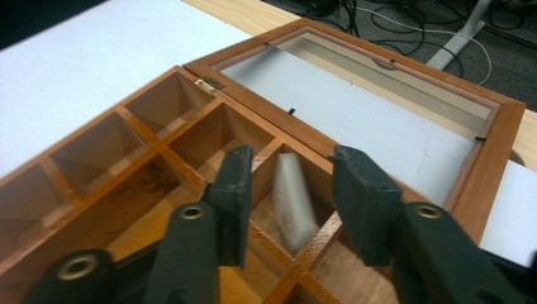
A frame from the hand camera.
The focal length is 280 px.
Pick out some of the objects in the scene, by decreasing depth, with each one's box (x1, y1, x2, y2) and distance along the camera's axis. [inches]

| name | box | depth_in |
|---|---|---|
| black cable | [370, 5, 426, 56] | 55.7 |
| white paper sheet | [0, 0, 248, 179] | 13.0 |
| white paper sheet | [480, 161, 537, 266] | 7.7 |
| wooden compartment box | [0, 20, 523, 303] | 7.3 |
| white eraser | [272, 153, 318, 253] | 6.4 |

